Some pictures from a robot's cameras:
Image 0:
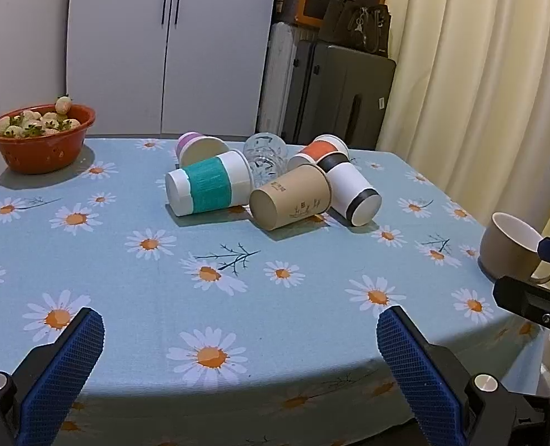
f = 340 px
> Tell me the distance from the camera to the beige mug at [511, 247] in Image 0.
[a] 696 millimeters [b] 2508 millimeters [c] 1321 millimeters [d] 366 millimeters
[d]
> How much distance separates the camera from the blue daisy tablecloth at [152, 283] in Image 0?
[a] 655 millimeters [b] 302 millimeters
[b]
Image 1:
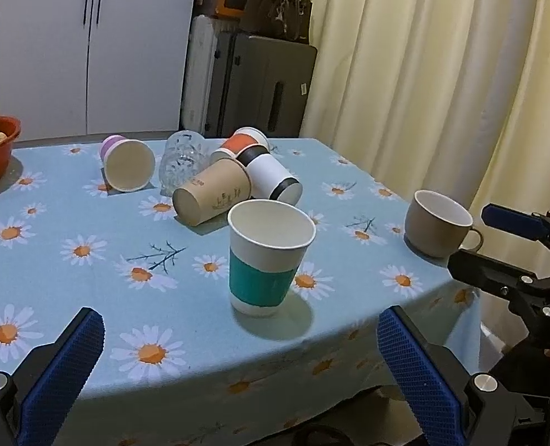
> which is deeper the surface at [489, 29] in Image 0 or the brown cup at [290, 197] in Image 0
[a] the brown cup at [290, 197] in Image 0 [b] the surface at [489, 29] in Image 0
[b]
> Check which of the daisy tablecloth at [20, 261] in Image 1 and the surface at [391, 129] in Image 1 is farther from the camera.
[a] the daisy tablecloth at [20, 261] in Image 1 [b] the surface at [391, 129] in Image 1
[b]
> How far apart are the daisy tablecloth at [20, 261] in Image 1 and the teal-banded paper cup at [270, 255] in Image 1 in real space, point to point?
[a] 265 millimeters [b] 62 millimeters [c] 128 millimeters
[a]
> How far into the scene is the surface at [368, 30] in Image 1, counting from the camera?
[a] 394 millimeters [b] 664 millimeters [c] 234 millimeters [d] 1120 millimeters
[d]
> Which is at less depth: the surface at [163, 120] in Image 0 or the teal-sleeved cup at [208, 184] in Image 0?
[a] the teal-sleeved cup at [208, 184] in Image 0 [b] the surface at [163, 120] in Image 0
[a]
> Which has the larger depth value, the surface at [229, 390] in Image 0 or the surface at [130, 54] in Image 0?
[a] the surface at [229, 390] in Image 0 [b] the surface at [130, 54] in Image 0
[b]
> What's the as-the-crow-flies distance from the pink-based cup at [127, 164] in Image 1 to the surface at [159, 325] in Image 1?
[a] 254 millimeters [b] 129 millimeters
[a]
